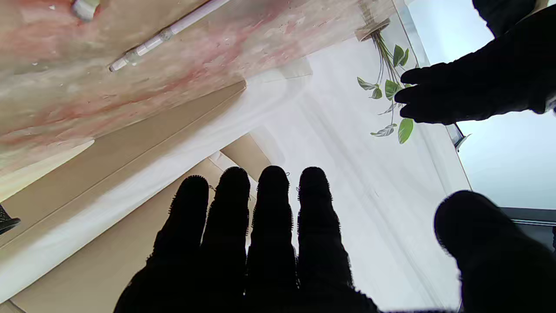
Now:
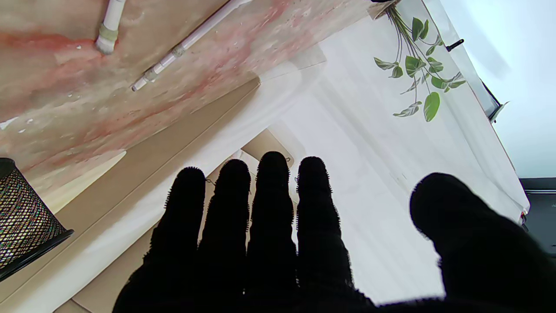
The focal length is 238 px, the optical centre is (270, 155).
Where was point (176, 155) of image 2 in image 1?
[149, 150]
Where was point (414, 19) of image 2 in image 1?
[396, 46]
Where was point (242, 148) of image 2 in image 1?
[221, 150]
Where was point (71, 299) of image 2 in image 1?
[9, 300]
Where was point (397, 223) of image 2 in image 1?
[367, 239]
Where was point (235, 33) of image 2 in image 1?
[227, 28]
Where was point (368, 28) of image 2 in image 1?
[353, 49]
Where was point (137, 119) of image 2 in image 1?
[110, 105]
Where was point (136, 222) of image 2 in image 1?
[96, 218]
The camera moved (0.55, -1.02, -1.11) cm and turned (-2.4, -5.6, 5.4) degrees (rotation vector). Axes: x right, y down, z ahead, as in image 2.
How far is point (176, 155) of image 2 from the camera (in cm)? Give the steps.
Match in image 1: (149, 150)
Lens distortion: small
Corrected for the turn = (149, 150) rotated by (2.4, 5.6, -5.4) degrees = (176, 150)
Parallax in y = 150 - 155 = -5 px, too small to triangulate
Depth by eye ≈ 51.8 cm
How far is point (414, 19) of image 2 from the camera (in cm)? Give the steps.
Match in image 1: (396, 46)
Lens distortion: small
Corrected for the turn = (396, 46) rotated by (2.4, 5.6, -5.4) degrees = (418, 13)
Parallax in y = 13 - 19 = -6 px, too small to triangulate
Depth by eye ≈ 87.6 cm
